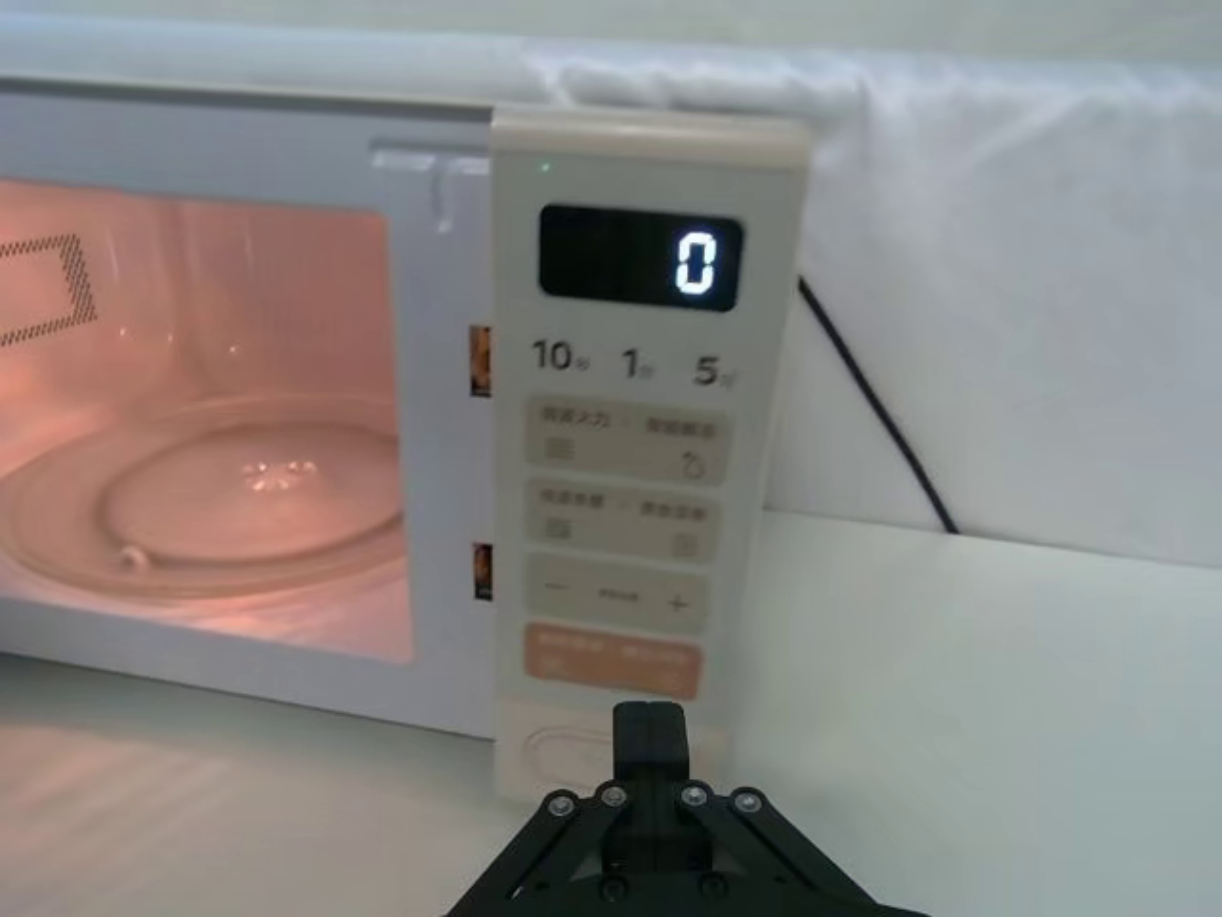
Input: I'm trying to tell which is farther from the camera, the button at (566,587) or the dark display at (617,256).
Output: the button
